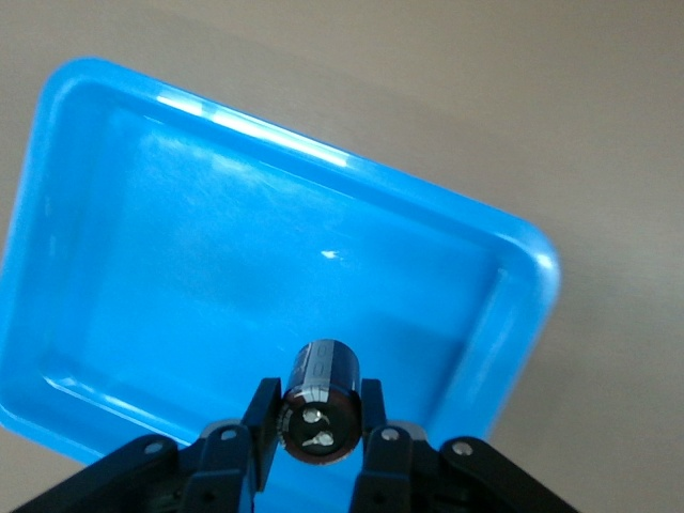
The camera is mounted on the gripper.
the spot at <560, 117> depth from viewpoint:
24.7 cm.
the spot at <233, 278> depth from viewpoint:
28.4 cm.
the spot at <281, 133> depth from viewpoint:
23.2 cm.
